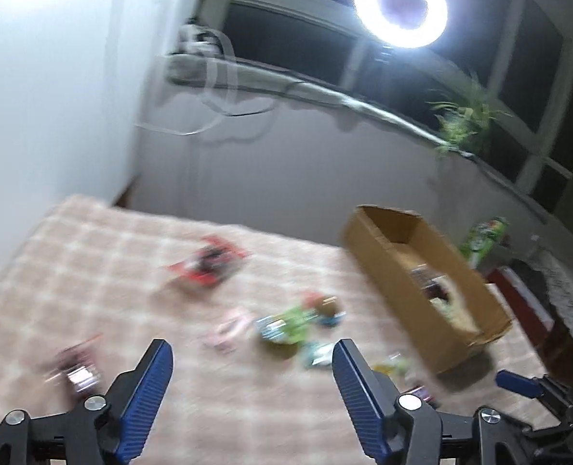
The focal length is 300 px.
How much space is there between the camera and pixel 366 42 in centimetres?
120.9

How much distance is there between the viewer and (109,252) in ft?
0.884

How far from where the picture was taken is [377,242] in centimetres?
36.4

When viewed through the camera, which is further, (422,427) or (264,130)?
(264,130)

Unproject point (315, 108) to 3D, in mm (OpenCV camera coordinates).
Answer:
(75, -303, 677)

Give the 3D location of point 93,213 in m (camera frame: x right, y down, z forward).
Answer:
(-0.233, -0.030, 0.307)

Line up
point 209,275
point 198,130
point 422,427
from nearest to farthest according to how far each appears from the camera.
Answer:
1. point 422,427
2. point 209,275
3. point 198,130

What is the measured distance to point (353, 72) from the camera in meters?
1.324

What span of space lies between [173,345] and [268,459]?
11.7 centimetres

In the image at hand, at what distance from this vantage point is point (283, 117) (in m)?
0.682

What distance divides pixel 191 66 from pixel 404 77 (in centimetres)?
120.0

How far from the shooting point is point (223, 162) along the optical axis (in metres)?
0.725

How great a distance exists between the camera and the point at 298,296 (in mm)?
313

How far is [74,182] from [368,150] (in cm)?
67.3

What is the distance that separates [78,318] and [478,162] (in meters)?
1.036

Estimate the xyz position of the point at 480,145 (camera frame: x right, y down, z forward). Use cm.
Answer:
(58.2, -27.3, 72.1)

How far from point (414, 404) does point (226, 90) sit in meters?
0.692

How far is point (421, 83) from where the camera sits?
1.339 m

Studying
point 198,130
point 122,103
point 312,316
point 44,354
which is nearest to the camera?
point 44,354

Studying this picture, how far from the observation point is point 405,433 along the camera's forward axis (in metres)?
0.062

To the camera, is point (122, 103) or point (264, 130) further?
point (264, 130)

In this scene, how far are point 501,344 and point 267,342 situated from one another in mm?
399

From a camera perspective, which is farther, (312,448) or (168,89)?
(168,89)
